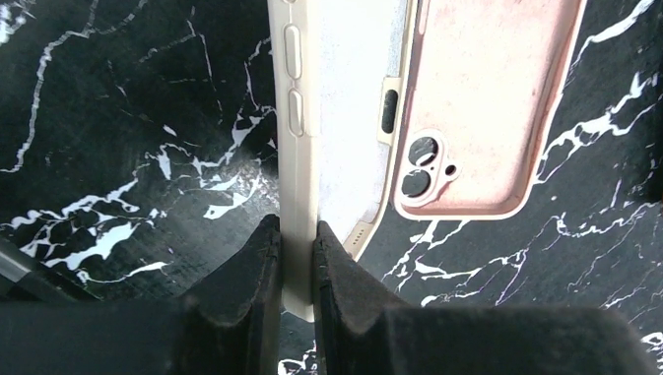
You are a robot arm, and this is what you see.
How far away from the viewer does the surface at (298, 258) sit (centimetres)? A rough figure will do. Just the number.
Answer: 12
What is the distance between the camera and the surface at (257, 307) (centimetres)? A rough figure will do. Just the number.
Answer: 8
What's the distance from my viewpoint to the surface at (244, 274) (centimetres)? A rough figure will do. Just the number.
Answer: 9
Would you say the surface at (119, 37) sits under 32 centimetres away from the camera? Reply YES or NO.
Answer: YES
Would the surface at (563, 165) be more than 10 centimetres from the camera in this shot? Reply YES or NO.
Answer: YES
